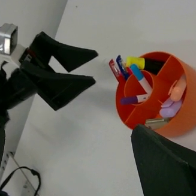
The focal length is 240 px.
Aligning the TCP with the tub @ column 191, row 113 requires a shift to the right.
The range from the camera to the tub @ column 191, row 113 is 37.7 cm.
